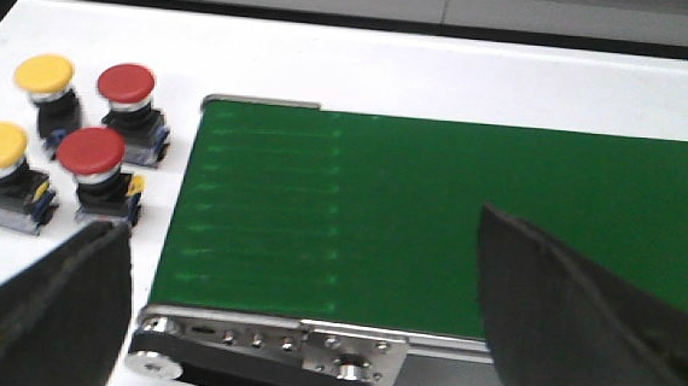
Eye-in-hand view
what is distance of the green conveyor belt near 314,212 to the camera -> 334 millimeters
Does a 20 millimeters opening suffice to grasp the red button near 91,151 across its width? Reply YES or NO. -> NO
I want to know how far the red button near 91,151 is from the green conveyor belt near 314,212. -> 136 millimeters
